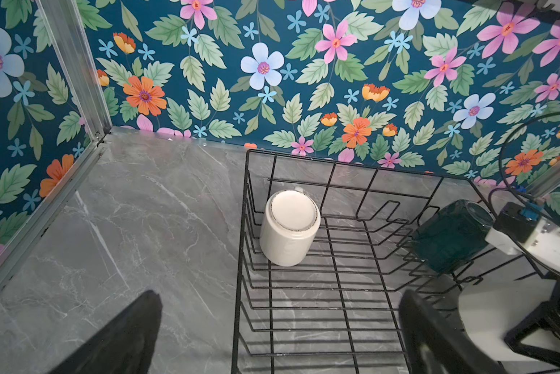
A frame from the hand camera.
distance from fingertips to the dark green mug at (450, 235):
407mm.
